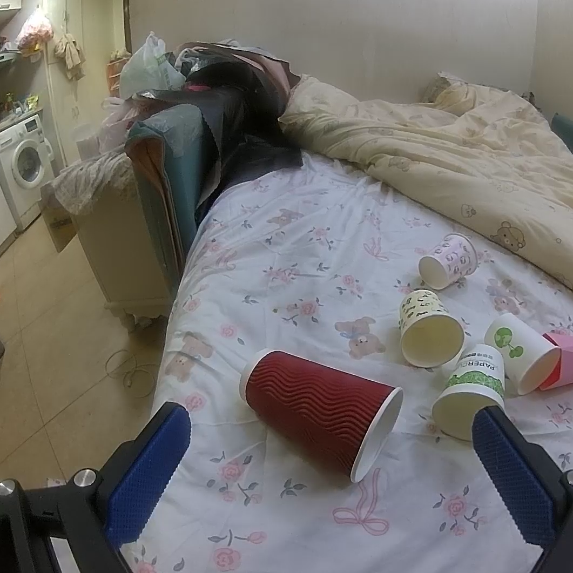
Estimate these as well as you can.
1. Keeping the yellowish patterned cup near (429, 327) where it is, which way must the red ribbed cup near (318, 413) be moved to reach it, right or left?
right
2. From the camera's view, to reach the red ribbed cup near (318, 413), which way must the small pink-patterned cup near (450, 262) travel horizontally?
left
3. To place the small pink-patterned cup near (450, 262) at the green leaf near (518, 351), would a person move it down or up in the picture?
down
